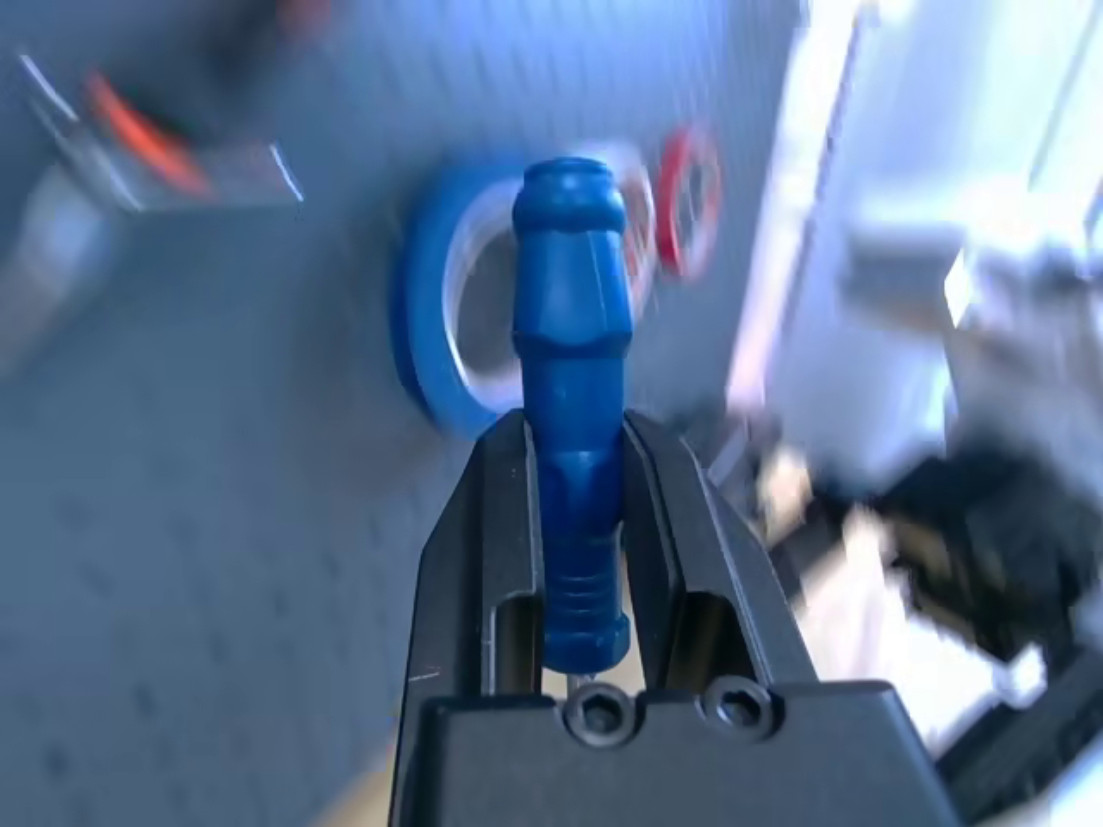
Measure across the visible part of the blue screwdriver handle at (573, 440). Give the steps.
True span ≈ 9.4 cm
Edges: (570, 159), (577, 672)
Span in the image = √((577 − 570)² + (672 − 159)²) = 513 px
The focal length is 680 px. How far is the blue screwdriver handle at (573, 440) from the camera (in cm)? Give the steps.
Distance = focal length × true span / span in the image = 680 × 9.4 / 513 = 12.5 cm
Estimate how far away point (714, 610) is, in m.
0.09
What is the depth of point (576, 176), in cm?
11.4
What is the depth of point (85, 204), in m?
0.15
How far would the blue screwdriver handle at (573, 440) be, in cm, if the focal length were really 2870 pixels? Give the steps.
Distance = focal length × true span / span in the image = 2870 × 9.4 / 513 = 52.6 cm
